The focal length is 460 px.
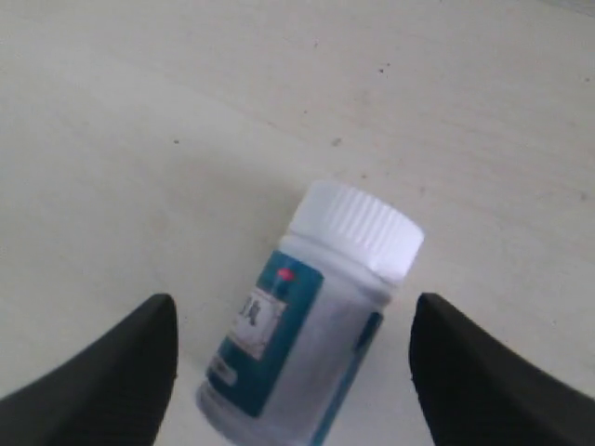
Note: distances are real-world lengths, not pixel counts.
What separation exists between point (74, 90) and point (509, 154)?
194 millimetres

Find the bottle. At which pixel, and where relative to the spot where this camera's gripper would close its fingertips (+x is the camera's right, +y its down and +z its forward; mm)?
(302, 321), offset (2, -5, -14)

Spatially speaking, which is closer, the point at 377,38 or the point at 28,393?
the point at 28,393

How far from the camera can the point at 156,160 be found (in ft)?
0.639

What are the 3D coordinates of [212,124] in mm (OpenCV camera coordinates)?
(-35, -33, 194)

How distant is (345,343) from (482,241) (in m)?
0.067

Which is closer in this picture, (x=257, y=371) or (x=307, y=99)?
(x=257, y=371)

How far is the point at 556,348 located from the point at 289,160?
4.24 inches

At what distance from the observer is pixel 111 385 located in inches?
3.35

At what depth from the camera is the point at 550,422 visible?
0.066 metres

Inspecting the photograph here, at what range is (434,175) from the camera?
0.532ft

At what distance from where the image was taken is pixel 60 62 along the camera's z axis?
23.1 centimetres

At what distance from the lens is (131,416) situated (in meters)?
0.096

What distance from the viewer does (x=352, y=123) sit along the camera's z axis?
17.7 centimetres

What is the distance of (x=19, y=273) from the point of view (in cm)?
19.1

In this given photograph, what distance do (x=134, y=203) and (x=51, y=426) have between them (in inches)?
5.28

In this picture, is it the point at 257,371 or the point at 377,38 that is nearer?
the point at 257,371

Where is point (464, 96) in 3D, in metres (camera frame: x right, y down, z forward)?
(0.062, -0.040, 0.169)
